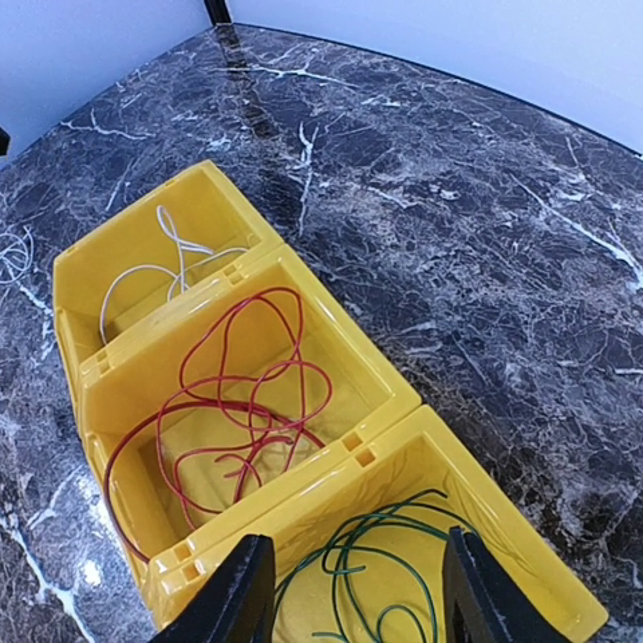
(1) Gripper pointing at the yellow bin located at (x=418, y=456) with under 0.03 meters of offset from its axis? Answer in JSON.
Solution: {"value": false}
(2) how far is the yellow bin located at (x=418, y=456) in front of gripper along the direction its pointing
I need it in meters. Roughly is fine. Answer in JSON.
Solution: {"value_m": 0.09}
